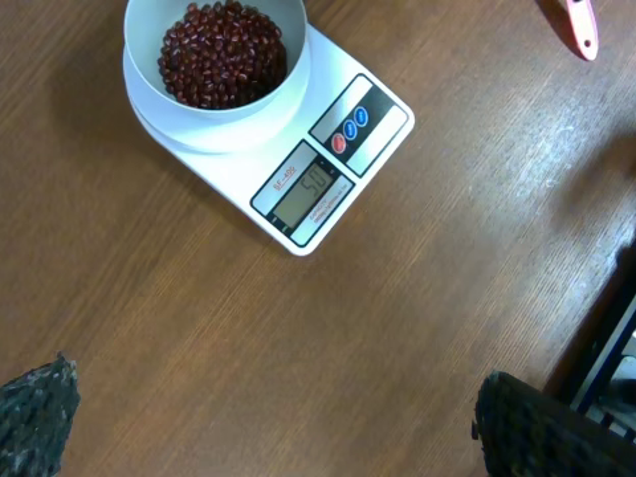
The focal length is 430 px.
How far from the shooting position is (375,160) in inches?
13.85

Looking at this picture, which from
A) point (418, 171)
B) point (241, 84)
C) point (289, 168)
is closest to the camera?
point (241, 84)

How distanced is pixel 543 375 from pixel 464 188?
0.542 feet

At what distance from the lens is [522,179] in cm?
38.1

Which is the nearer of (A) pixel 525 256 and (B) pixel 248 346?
(B) pixel 248 346

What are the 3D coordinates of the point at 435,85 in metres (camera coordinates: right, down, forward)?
(0.101, -0.133, 0.382)

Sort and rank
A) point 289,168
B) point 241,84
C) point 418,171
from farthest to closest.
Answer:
1. point 418,171
2. point 289,168
3. point 241,84

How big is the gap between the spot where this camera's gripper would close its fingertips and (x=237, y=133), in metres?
0.252

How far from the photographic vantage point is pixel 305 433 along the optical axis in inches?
13.11

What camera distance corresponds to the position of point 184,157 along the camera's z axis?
1.066 ft

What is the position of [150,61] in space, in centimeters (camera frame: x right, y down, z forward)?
(-11.9, -12.6, 29.7)

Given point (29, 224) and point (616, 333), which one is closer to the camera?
point (29, 224)

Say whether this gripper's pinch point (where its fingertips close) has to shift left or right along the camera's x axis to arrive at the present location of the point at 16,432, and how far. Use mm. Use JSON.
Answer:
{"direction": "left", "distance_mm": 44}

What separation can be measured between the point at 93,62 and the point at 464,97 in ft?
1.053

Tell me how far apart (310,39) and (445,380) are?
11.65 inches

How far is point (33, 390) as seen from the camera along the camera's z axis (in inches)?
2.96

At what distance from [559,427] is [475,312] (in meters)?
0.301

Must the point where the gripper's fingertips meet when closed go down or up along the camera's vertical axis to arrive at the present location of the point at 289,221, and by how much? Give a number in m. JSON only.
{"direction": "up", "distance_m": 0.047}

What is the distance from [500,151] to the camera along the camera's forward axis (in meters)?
0.382

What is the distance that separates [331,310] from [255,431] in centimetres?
11.1

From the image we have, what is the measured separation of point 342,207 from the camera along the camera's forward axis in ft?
1.128

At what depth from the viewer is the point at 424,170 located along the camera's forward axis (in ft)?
1.219

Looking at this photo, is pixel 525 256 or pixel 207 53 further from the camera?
pixel 525 256

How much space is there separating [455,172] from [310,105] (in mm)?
135

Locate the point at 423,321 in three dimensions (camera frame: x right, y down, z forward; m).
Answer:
(0.084, 0.067, 0.355)

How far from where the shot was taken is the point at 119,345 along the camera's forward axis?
32.5 cm

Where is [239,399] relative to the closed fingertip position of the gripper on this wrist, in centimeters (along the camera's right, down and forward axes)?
(-5.3, 9.1, 23.6)
